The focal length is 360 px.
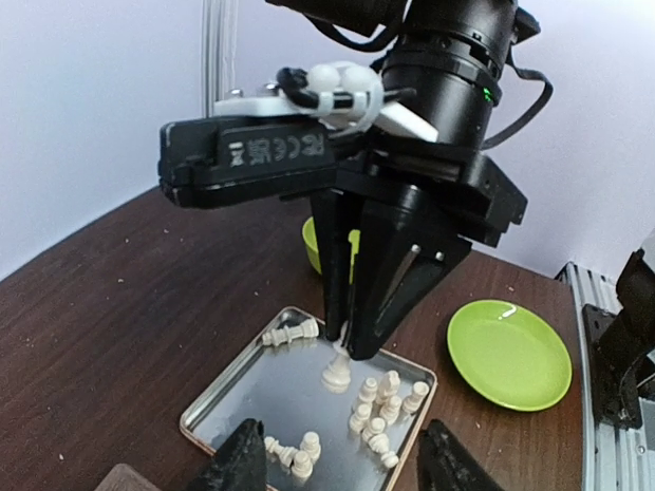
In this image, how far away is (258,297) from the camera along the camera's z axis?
0.388m

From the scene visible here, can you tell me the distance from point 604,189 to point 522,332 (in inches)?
11.22

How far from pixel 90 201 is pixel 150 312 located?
283mm

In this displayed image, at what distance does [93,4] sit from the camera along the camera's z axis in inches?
14.17

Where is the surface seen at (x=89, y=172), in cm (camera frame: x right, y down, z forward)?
(-38.0, -11.7, 47.4)

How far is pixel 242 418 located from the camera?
0.266 m

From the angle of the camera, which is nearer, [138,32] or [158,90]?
[138,32]

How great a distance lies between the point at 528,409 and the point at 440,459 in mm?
276

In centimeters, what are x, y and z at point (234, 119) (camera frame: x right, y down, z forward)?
(-2.5, -3.3, 8.7)

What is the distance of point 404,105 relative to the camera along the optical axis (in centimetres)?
14.1

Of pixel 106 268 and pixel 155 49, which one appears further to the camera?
pixel 155 49

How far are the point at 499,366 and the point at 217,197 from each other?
0.342 meters

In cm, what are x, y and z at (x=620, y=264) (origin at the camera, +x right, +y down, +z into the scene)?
(50.3, 3.0, 46.8)

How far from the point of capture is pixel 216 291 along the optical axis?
388 mm

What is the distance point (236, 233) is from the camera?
19.11 inches

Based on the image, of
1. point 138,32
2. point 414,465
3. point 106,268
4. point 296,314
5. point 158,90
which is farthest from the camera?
point 158,90

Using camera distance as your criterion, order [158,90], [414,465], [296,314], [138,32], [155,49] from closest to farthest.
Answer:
[414,465] → [296,314] → [138,32] → [155,49] → [158,90]

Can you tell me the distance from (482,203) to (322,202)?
0.070m

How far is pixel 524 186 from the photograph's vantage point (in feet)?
1.622

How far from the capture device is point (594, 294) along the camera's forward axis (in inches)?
17.56

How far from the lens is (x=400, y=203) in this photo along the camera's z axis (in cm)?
13.0

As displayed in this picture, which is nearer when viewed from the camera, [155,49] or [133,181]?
[155,49]

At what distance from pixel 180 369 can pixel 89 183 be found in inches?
14.69
